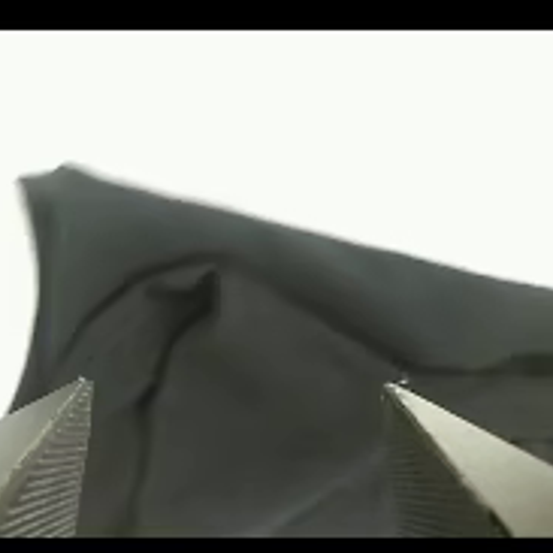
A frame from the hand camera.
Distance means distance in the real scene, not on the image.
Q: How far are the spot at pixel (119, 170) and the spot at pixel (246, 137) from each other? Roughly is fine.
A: 6 cm.
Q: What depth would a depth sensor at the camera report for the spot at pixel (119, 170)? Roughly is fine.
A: 30 cm.
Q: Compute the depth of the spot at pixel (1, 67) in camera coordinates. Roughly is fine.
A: 27 cm.
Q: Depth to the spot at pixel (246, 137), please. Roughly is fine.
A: 32 cm.
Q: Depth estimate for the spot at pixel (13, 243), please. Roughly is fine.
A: 28 cm.
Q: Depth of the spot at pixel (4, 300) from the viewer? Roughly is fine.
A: 28 cm.
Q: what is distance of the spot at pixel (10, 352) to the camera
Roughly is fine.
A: 29 cm.
